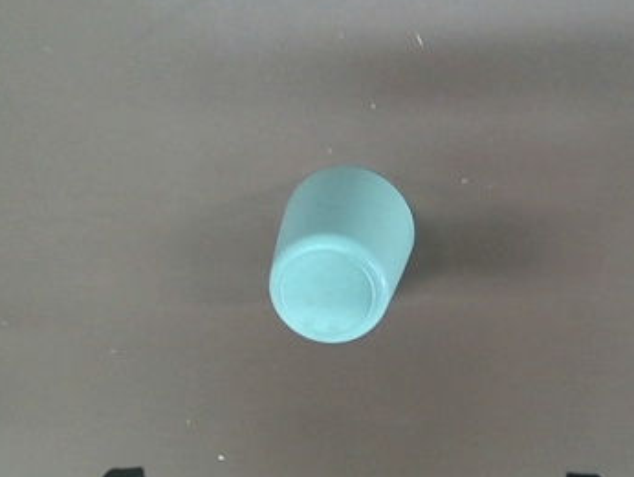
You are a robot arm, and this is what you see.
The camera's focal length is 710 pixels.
Q: In this image, is the cup located at (341, 254) over 17cm away from the camera? Reply YES or NO.
A: YES.
Q: is the point at (453, 178) nearer to camera compared to the point at (160, 345)
Reply YES or NO.
A: YES.
Q: What is the depth value of the point at (537, 296)? Tell me briefly.
A: 40cm from the camera.
Q: The point at (497, 250) is how far from the camera? Tell me briefly.
A: About 40cm.
Q: Is the camera closer to the point at (191, 118) than to the point at (231, 384)? Reply YES or NO.
A: YES.
Q: I want to know how far the point at (121, 112) is from the camera. Tell me briefly.
A: About 40cm.
Q: Tell me how far it is between the point at (453, 178) and the point at (191, 118). Tell me briefly.
A: roughly 15cm
